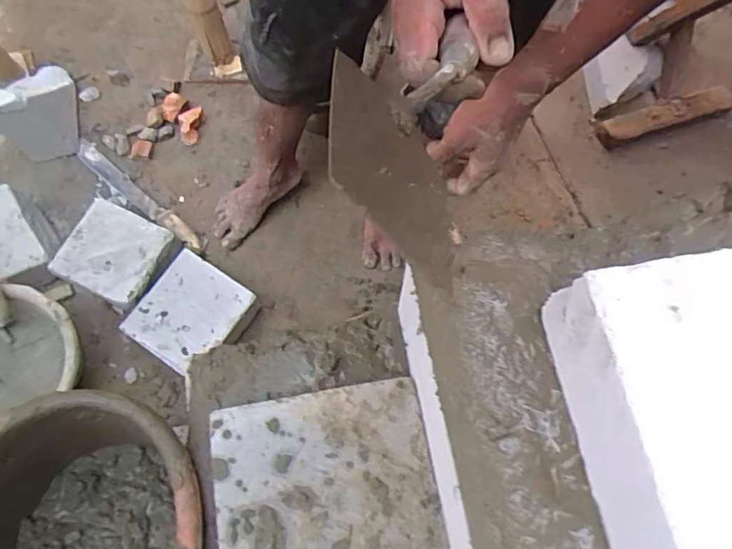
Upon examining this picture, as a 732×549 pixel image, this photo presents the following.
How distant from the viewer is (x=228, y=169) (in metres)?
1.197

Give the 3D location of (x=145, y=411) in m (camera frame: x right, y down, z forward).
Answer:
(-0.236, 0.145, 0.551)

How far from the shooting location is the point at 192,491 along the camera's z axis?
53.2 cm

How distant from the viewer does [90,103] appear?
125.4 cm

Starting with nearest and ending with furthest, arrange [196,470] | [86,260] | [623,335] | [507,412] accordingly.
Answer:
[623,335], [507,412], [196,470], [86,260]

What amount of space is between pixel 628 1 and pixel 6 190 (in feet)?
3.900

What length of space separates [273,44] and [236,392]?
18.04 inches

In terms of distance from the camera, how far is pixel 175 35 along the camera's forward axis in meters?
1.368

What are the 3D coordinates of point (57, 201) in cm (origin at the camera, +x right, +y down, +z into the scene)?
(-71.4, -16.9, 117.4)

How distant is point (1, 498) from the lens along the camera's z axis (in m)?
0.585

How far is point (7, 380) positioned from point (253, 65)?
0.798 m

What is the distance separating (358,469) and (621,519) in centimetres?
25.5

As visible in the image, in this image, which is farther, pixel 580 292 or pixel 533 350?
pixel 533 350

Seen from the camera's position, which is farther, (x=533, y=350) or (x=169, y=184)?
(x=169, y=184)

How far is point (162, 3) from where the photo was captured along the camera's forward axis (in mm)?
1384

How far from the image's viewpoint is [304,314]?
1.111 meters

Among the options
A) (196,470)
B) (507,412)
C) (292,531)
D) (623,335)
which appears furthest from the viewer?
(196,470)

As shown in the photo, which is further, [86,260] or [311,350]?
[86,260]

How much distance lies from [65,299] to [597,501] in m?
1.123

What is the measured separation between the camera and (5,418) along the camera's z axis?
0.543 meters

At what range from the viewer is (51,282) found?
3.565ft

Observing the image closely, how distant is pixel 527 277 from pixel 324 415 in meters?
0.249

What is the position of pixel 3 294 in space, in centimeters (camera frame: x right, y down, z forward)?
(-67.9, 3.8, 95.3)
